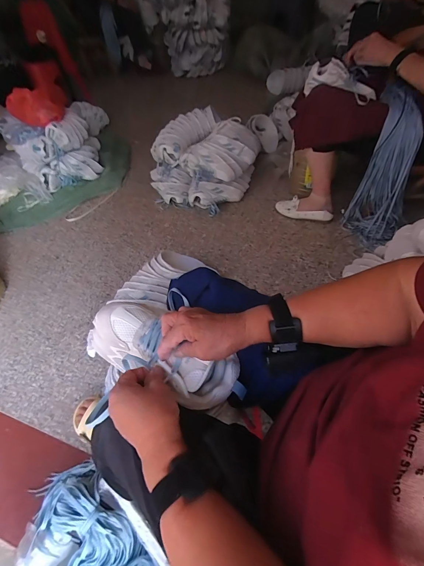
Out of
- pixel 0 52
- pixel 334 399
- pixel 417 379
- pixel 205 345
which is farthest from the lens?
pixel 0 52

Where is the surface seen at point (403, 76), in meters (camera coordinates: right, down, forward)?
(0.513, -0.552, 0.775)

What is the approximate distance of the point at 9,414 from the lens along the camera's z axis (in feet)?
2.709

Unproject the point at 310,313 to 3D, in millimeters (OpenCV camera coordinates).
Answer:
(115, 35, 337)

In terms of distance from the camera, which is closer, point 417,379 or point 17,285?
point 417,379

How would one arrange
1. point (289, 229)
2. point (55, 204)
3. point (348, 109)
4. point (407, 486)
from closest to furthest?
point (407, 486), point (348, 109), point (289, 229), point (55, 204)

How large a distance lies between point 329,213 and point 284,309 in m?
0.916

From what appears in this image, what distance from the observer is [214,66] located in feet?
7.449

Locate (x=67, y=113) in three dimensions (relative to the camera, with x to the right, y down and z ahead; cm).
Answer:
(-69.7, -81.4, 139.3)

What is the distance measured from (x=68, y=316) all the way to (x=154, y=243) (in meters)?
0.432

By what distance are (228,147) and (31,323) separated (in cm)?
101.6

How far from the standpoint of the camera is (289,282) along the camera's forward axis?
1.036m

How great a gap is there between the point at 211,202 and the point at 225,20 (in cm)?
178.3

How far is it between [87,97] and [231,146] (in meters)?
1.841

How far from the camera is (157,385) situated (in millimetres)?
337

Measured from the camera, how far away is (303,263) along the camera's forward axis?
1077 millimetres

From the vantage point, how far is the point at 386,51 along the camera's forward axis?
0.815 meters

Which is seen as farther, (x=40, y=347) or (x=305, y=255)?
(x=305, y=255)

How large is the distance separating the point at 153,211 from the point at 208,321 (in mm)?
1090

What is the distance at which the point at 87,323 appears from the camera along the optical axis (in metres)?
1.002

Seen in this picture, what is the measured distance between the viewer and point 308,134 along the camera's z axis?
101.8 centimetres

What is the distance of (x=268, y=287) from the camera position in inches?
40.54

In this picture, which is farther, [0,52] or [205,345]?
[0,52]
